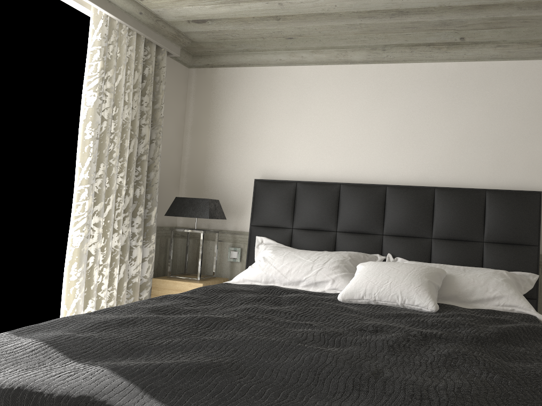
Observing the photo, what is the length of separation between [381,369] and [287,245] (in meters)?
2.51

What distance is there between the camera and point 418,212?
3636 millimetres

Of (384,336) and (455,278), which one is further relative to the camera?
(455,278)

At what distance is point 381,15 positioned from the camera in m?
3.26

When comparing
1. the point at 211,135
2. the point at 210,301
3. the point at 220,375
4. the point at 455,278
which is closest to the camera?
the point at 220,375

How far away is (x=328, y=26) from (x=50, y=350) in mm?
2879

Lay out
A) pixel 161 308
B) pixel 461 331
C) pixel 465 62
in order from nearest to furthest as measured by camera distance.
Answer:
pixel 461 331
pixel 161 308
pixel 465 62

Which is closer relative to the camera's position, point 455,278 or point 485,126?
point 455,278

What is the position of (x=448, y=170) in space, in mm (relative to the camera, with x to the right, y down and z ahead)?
(1463, -269, 3692)

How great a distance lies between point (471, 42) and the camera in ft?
11.6

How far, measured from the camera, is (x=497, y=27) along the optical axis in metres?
3.21

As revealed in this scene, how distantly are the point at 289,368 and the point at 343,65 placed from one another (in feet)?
10.3

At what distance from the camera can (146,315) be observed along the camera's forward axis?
7.56 ft

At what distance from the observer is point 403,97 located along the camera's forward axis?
3874 mm

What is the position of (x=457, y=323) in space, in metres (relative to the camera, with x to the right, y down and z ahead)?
(0.96, 0.63, 2.30)

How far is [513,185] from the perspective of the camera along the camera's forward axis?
3.49m

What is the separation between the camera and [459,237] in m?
3.51

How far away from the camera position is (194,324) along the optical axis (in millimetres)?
2177

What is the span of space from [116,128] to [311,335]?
2416 mm

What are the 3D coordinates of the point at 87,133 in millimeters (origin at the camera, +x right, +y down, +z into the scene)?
(-1266, -489, 3483)

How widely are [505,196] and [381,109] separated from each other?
127 centimetres

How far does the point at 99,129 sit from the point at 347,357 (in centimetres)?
260
